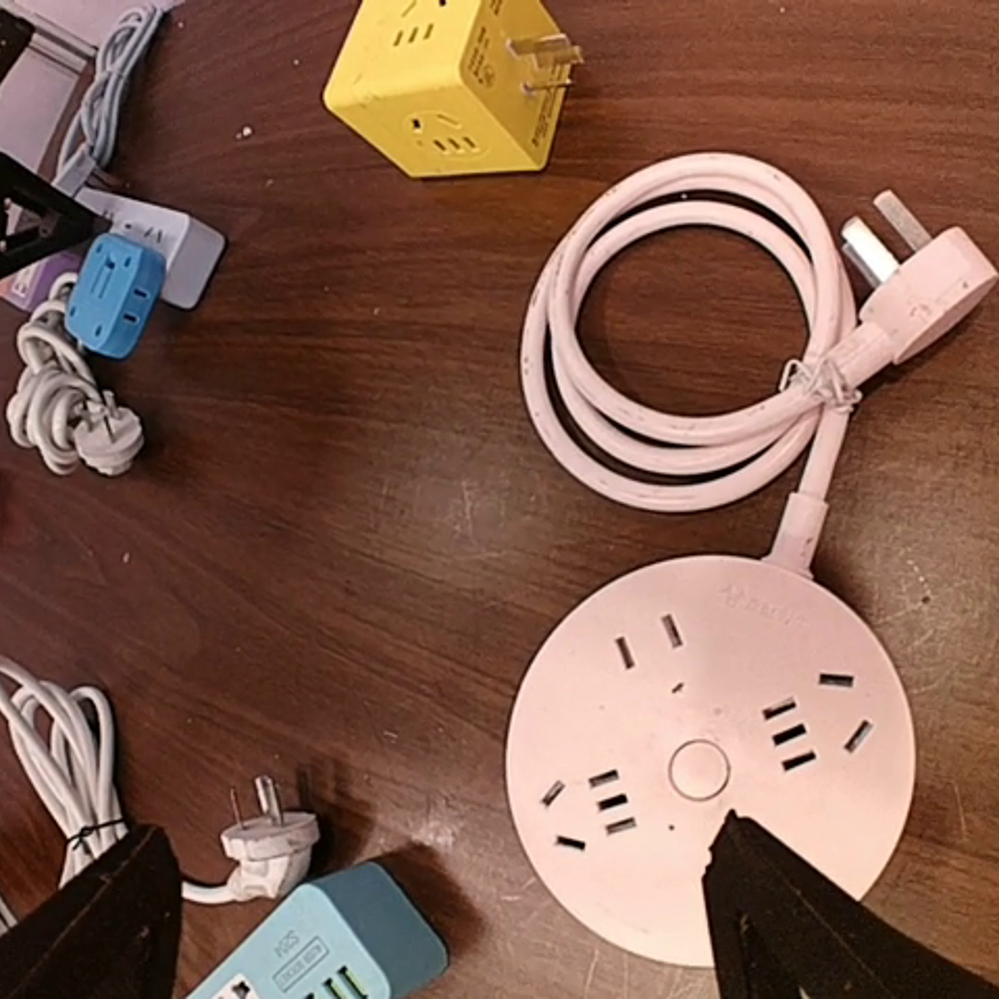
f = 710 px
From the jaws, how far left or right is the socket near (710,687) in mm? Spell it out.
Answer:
Sixty-one millimetres right
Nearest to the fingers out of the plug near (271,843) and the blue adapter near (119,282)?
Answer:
The plug
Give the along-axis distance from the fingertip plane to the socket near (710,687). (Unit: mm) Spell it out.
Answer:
Fifty-five millimetres
